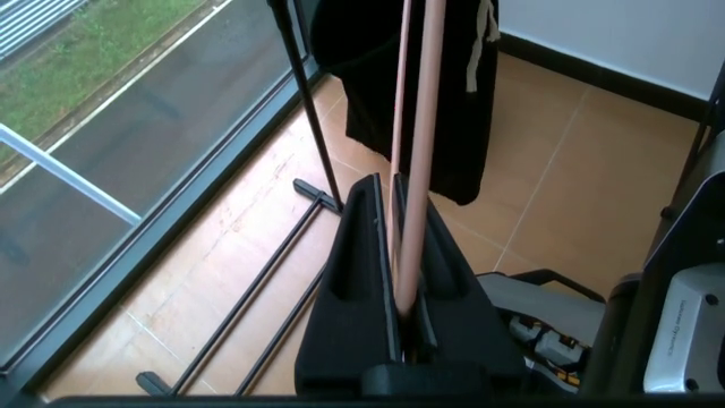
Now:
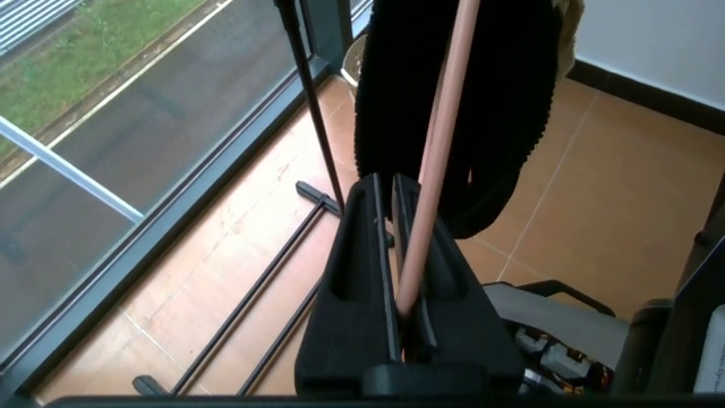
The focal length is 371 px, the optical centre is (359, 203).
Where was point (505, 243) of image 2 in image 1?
[499, 235]
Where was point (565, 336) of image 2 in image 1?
[558, 323]
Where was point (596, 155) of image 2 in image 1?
[587, 148]
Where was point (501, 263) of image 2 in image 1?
[496, 255]
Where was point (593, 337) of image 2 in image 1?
[583, 323]
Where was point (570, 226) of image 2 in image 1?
[562, 217]
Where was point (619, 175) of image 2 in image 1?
[610, 166]
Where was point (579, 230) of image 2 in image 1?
[571, 222]
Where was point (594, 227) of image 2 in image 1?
[586, 218]
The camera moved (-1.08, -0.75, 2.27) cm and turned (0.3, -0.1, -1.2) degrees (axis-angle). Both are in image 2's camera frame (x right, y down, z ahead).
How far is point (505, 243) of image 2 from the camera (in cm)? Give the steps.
Same point in image 1: (499, 235)
Lens distortion: small
Corrected for the turn = (499, 235) rotated by (-0.3, 0.1, 1.2) degrees = (499, 240)
Parallax in x = 499 - 505 = -6 px, too small to triangulate
Depth ≈ 129.2 cm
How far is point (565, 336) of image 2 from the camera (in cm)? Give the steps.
Same point in image 1: (558, 323)
Lens distortion: small
Corrected for the turn = (558, 323) rotated by (-0.3, 0.1, 1.2) degrees = (557, 329)
Parallax in x = 557 - 565 = -8 px, too small to triangulate
Depth ≈ 83.4 cm
